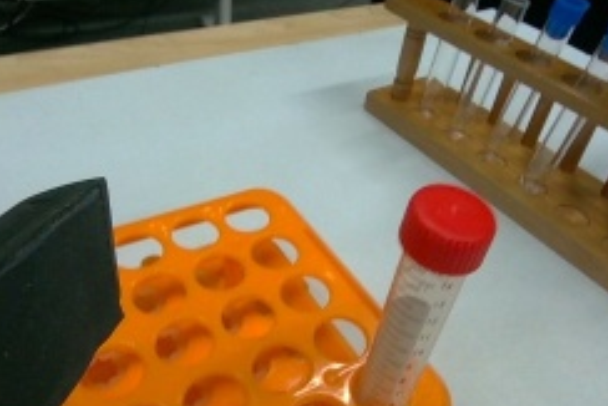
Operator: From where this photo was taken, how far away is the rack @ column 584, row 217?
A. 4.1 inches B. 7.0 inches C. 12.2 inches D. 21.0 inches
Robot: C
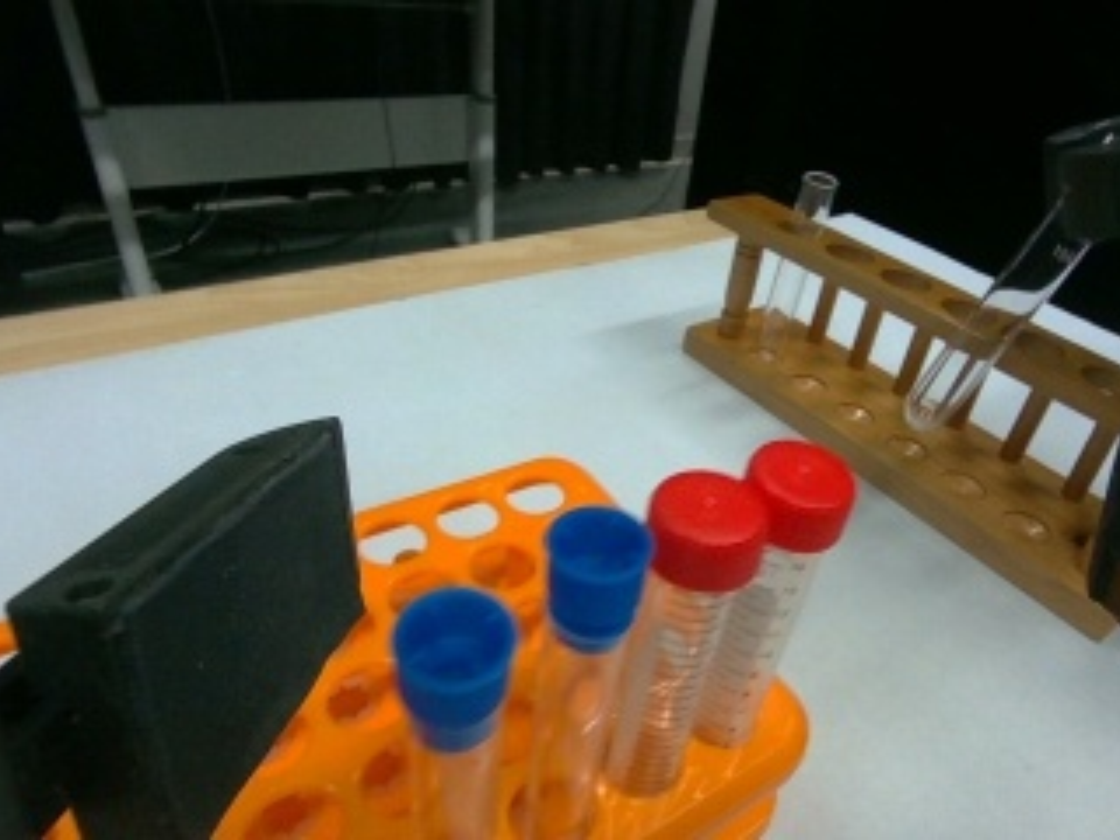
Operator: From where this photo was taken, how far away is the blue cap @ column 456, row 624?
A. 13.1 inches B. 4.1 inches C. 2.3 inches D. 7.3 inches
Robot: B
